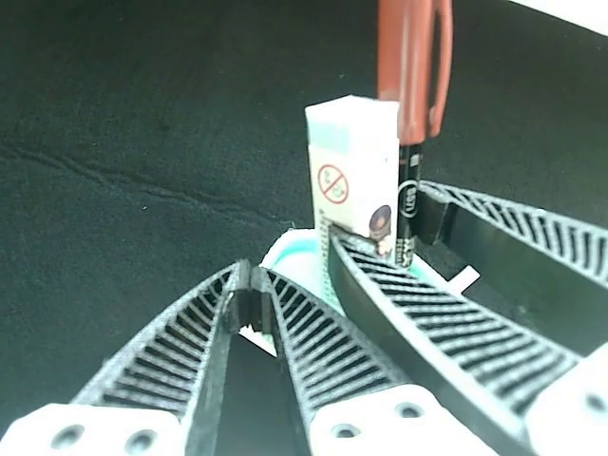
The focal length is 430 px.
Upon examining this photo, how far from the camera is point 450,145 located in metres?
0.32

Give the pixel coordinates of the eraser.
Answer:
(351, 181)

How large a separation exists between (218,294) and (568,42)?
1.031 feet

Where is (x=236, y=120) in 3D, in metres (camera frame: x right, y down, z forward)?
(-0.050, -0.089, 0.376)

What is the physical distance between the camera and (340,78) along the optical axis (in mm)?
353

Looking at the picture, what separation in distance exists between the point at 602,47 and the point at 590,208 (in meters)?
0.11

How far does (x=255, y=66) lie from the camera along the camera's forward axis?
14.99 inches

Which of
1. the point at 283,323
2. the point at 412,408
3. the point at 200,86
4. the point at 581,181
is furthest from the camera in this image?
the point at 200,86

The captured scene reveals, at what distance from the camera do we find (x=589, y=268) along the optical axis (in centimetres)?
9.8

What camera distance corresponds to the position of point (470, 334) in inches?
3.53

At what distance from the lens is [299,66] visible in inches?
14.43

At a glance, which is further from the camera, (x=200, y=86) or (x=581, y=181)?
(x=200, y=86)

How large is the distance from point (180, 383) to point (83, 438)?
2.2 cm

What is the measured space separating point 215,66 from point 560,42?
0.27 m

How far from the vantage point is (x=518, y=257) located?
11.1 cm

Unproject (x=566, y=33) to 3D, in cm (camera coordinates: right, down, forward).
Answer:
(19.2, -13.3, 30.4)

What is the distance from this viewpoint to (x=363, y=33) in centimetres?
35.4

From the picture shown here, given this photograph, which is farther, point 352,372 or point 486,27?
point 486,27
